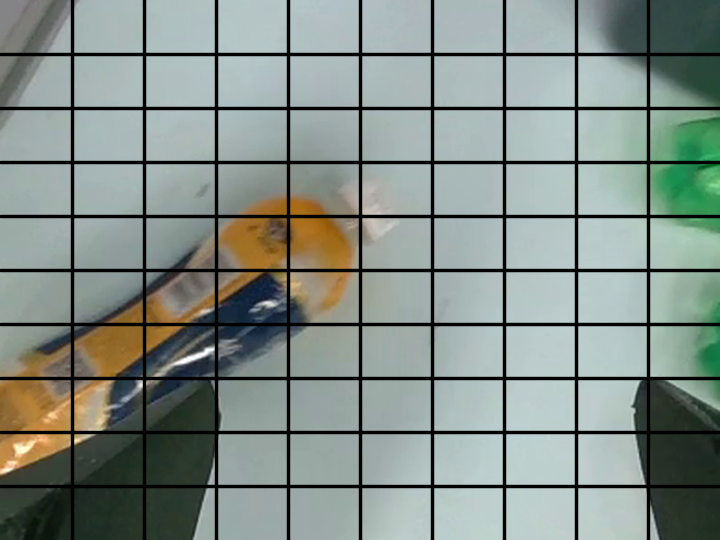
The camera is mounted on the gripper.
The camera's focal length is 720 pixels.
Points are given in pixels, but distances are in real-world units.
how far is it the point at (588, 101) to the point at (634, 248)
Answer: 88 mm
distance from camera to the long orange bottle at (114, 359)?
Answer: 308 mm
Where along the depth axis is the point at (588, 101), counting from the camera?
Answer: 404 mm
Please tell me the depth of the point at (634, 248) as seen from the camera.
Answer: 387 mm
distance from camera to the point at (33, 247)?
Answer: 377 mm
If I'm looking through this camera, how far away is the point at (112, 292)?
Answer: 374 mm
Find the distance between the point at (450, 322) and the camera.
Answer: 376 mm
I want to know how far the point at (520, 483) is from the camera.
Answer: 360 mm
